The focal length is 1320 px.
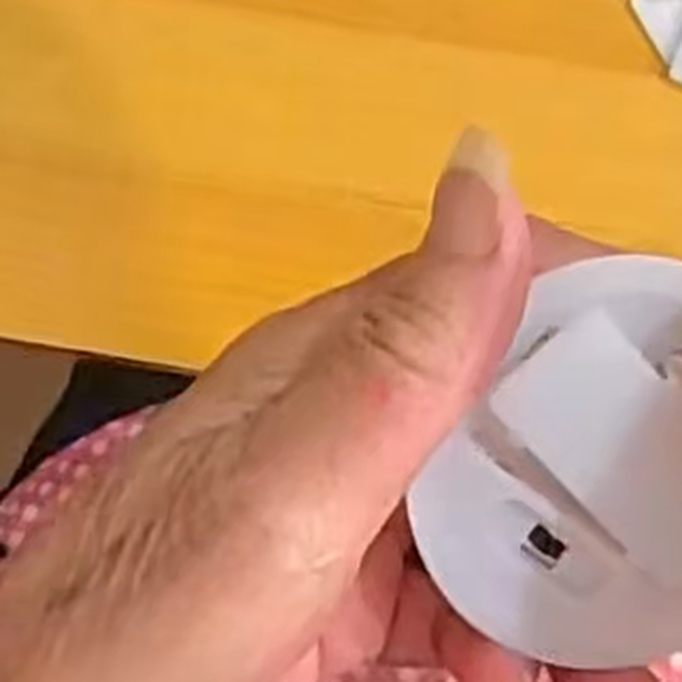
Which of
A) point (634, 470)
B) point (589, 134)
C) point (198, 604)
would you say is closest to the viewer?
point (198, 604)

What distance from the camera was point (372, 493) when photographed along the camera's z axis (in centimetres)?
18.4

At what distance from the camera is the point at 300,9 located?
1.191 feet

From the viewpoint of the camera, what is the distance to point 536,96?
0.355 meters

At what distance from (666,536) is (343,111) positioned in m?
0.181

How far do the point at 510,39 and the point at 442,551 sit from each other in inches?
7.43

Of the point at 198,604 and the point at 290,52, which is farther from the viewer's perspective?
the point at 290,52

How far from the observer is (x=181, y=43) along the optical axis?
14.24 inches

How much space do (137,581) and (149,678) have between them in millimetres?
12

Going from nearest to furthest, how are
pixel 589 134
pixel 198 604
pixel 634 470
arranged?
pixel 198 604 → pixel 634 470 → pixel 589 134

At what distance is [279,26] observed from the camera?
1.191 feet

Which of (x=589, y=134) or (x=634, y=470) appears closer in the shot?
(x=634, y=470)

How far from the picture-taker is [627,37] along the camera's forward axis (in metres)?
0.354

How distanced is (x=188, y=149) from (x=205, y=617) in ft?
0.671

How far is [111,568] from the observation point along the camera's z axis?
7.22 inches

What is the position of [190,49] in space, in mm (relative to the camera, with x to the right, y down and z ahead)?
(-42, -80, 361)

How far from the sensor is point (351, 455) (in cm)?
18.1

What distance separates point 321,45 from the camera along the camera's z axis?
1.187 feet

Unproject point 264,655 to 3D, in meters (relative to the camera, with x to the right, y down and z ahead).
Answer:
(-0.010, 0.041, 0.182)

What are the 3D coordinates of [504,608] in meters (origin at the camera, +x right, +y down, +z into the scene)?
(0.026, 0.043, 0.217)

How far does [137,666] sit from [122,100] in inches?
8.43

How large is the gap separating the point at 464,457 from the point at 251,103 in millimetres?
176

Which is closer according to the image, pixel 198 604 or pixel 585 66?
pixel 198 604
